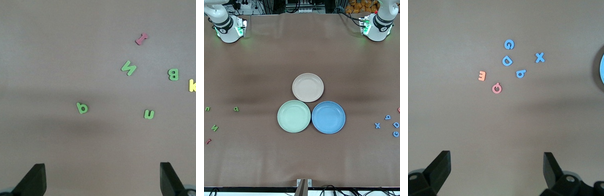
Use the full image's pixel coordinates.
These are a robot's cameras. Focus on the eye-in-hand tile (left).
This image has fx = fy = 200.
Counting only the direction the gripper points, the green group seen at column 128, row 68 is ahead of the jaw tips by 37 cm.
For a straight-on approach to the green group seen at column 128, row 68, shift the end effector 5 cm to the right and 9 cm up.
